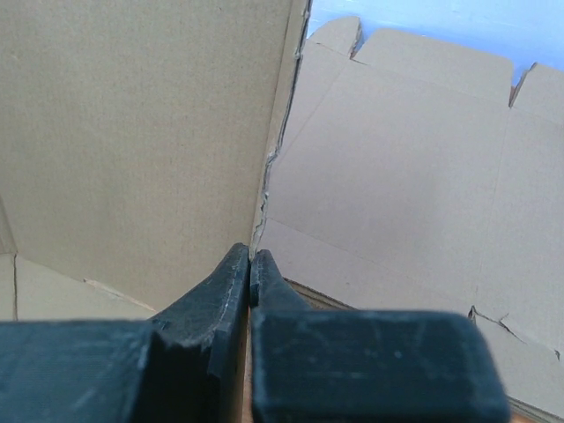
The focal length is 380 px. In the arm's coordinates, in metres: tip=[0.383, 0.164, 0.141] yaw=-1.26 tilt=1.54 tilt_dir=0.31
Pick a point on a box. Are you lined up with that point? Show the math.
Box: at (92, 112)
Where the gripper would land if lowered straight down: (250, 352)
Offset right in the image ≈ -0.079 m
Offset up in the image ≈ 0.072 m
Image right, in the arm's axes = (cos(yaw), sin(yaw)) = (cos(-1.26), sin(-1.26)) = (0.306, -0.952)
Image up, in the arm's axes = (-sin(yaw), cos(yaw)) = (0.952, 0.306)
Move = offset right × image right + offset up × image up = -0.079 × (0.306, -0.952) + 0.072 × (0.952, 0.306) = (0.044, 0.097) m
Target = tip + move = (0.383, 0.164) + (0.044, 0.097) = (0.427, 0.261) m
Length of the move = √(0.044² + 0.097²) = 0.107 m
Lined up (within 0.02 m)? 0.107 ≥ 0.02, so no
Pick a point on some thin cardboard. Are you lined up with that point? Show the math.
Thin cardboard: at (453, 204)
Where the gripper would land if lowered straight down: (250, 352)
Offset right in the image ≈ 0.171 m
Offset up in the image ≈ 0.126 m
Image right, in the arm's axes = (cos(yaw), sin(yaw)) = (cos(-1.26), sin(-1.26)) = (0.306, -0.952)
Image up, in the arm's axes = (-sin(yaw), cos(yaw)) = (0.952, 0.306)
Move = offset right × image right + offset up × image up = 0.171 × (0.306, -0.952) + 0.126 × (0.952, 0.306) = (0.172, -0.124) m
Target = tip + move = (0.383, 0.164) + (0.172, -0.124) = (0.555, 0.040) m
Length of the move = √(0.172² + (-0.124)²) = 0.212 m
Lined up (within 0.02 m)? 0.212 ≥ 0.02, so no
